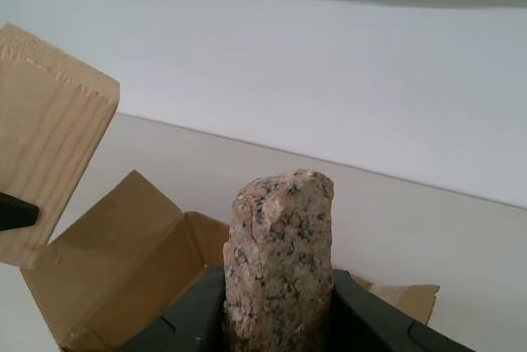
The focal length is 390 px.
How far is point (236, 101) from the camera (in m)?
0.639
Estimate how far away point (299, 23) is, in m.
0.491
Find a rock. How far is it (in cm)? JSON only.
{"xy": [277, 251], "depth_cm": 8.2}
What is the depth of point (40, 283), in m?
0.349
